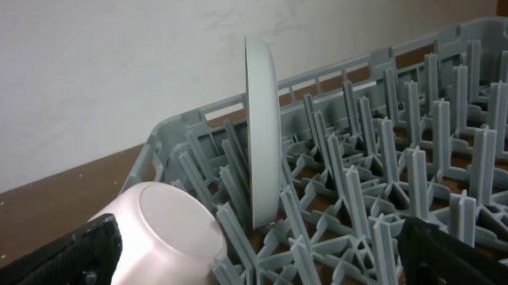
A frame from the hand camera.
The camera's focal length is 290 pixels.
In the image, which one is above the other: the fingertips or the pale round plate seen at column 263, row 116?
the pale round plate seen at column 263, row 116
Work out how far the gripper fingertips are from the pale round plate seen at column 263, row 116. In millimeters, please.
111
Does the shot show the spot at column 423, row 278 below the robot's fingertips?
yes
